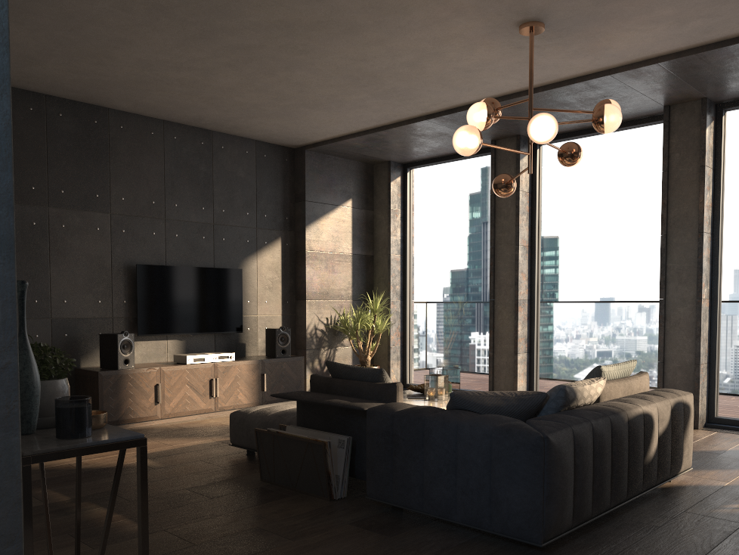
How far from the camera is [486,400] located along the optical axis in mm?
3435

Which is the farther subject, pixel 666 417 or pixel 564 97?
pixel 564 97

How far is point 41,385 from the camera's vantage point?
1.77 m

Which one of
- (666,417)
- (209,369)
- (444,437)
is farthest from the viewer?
(209,369)

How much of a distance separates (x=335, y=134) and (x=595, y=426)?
519 centimetres

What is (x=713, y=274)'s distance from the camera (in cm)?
627

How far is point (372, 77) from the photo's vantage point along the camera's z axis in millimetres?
5791

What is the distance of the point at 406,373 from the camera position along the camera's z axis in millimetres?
8838

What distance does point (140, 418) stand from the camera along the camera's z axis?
243 inches

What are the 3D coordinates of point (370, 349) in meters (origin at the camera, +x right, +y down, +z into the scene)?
(0.01, 0.91, 8.31)

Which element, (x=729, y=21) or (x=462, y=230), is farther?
(x=462, y=230)

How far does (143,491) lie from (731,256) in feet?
19.9

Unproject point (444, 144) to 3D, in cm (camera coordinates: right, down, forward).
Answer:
(87, -154, 791)

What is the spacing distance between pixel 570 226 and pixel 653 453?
156 inches

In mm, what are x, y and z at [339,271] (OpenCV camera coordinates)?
(-380, -67, 8546)

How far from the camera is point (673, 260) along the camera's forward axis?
6307mm

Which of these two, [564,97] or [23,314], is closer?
[23,314]

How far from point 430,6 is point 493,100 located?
86cm

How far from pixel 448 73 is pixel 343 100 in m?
1.15

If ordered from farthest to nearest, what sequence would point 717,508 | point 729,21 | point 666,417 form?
1. point 729,21
2. point 666,417
3. point 717,508

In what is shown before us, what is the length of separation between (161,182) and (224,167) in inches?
32.0

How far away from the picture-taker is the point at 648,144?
22.3 feet

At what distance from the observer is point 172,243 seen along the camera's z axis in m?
7.08
